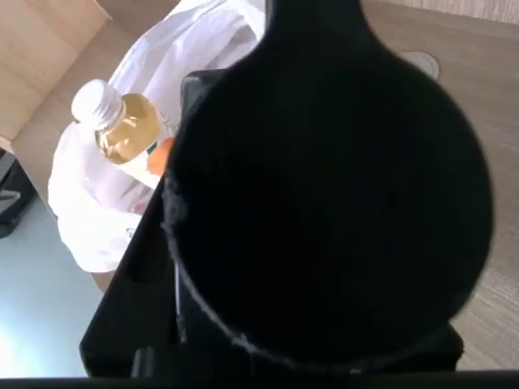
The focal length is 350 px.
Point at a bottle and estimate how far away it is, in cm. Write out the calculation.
Location: (129, 125)
Edges: (102, 153), (152, 103)
Span in pixels = sqrt((152 - 102)**2 + (153 - 103)**2) = 71 px
True span ~ 6.5 cm
Depth = focal length * true span / span in pixels = 350 * 6.5 / 71 = 32.0 cm
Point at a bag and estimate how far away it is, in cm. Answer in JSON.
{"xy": [208, 32], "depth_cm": 43.8}
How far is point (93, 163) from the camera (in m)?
0.445
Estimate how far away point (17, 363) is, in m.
1.361
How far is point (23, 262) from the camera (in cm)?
161.5
